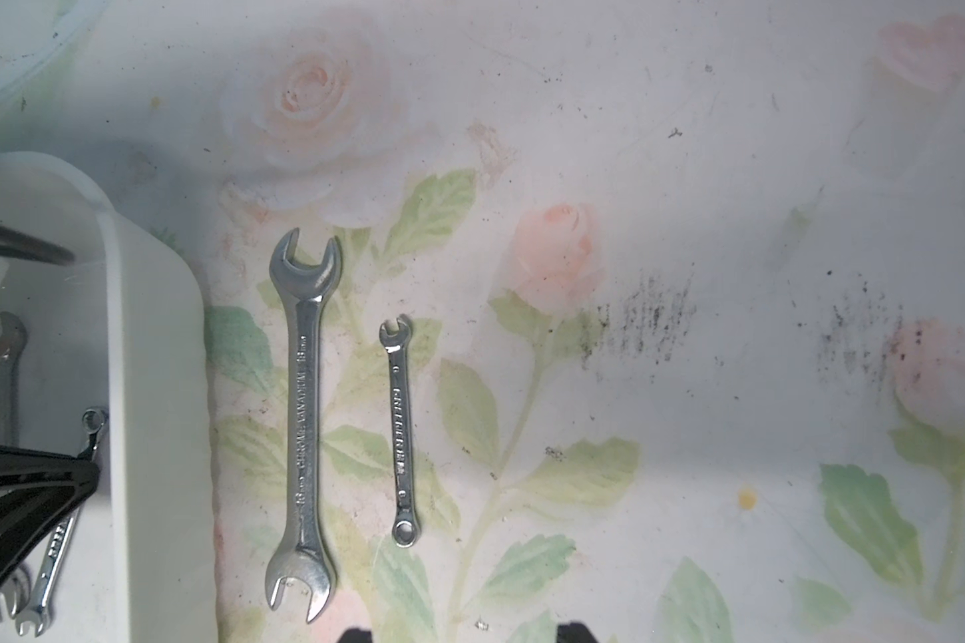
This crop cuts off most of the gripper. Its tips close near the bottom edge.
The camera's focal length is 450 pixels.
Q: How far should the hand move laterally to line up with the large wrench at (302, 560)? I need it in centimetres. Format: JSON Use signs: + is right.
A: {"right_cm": -7.0}
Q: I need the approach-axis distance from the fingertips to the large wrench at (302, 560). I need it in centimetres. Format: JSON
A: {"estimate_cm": 8.9}
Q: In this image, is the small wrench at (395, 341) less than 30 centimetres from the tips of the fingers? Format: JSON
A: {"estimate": true}
